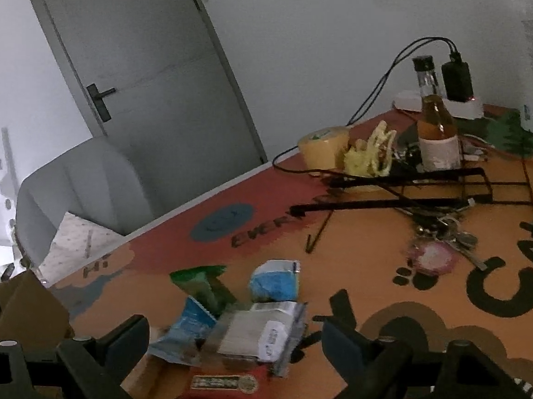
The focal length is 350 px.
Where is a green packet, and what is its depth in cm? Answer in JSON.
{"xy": [207, 284], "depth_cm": 30.8}
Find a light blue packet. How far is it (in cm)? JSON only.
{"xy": [276, 282], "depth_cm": 29.7}
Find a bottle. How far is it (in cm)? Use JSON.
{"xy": [438, 128], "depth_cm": 33.6}
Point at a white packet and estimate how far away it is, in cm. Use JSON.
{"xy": [260, 333], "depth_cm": 24.4}
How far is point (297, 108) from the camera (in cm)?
141.8
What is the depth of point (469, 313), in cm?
20.7
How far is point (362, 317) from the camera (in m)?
0.254
